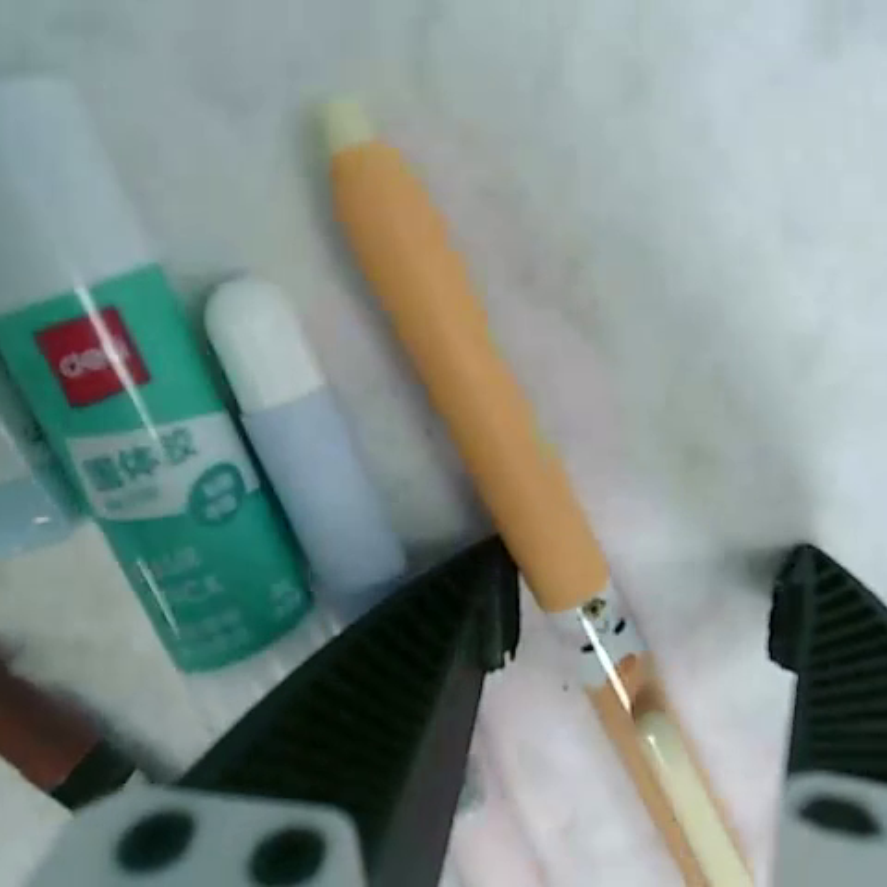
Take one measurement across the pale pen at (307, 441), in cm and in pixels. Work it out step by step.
Actual span ≈ 1.2 cm
Edge pixels: (260, 464), (346, 424)
Span in the image = √((346 − 260)² + (464 − 424)²) = 95 px
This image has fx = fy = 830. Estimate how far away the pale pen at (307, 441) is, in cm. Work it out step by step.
Depth = focal length × actual span ÷ span in the image = 830 × 1.2 ÷ 95 = 10.5 cm
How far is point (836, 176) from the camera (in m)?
0.10
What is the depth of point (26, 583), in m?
0.13
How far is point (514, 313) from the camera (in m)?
0.11
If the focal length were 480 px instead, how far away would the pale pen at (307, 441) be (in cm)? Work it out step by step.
Depth = focal length × actual span ÷ span in the image = 480 × 1.2 ÷ 95 = 6.1 cm
